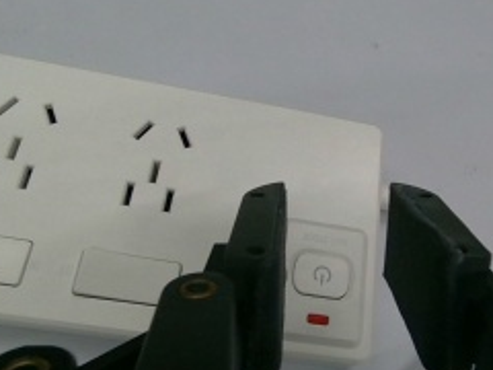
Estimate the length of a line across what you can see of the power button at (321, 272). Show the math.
Physical size ≈ 1.4 cm
Endpoints: (317, 297), (325, 252)
Apparent size = √((325 − 317)² + (297 − 252)²) = 46 px
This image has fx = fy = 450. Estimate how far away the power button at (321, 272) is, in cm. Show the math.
Depth = focal length × physical size / apparent size = 450 × 1.4 / 46 = 13.7 cm
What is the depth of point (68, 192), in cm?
13.8
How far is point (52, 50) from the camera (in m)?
0.182
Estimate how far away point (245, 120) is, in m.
0.158
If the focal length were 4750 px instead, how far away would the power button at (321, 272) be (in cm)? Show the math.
Depth = focal length × physical size / apparent size = 4750 × 1.4 / 46 = 144.6 cm
